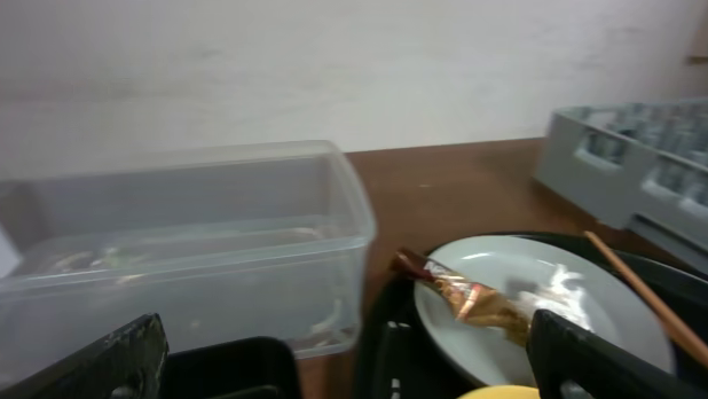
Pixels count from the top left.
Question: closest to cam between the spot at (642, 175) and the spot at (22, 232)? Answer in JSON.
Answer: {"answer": "spot at (22, 232)"}

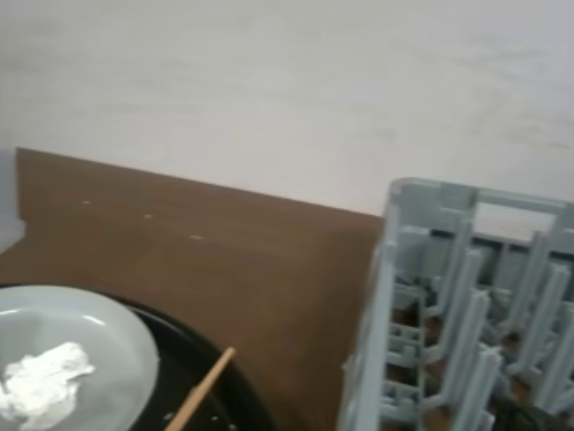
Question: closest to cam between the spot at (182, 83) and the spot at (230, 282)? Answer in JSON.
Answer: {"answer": "spot at (230, 282)"}

